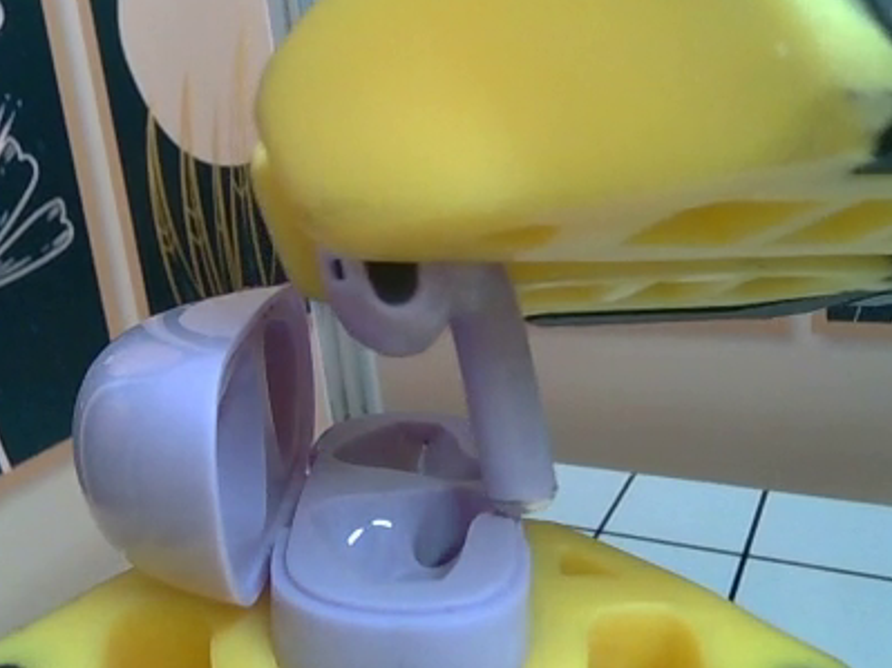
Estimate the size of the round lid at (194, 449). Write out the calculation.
True span ≈ 2.5 cm
Edge pixels: (194, 304), (194, 593)
Span in pixels = 593 - 304 = 289 px
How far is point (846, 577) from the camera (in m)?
0.55
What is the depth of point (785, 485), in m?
0.72
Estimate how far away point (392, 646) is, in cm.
6.1
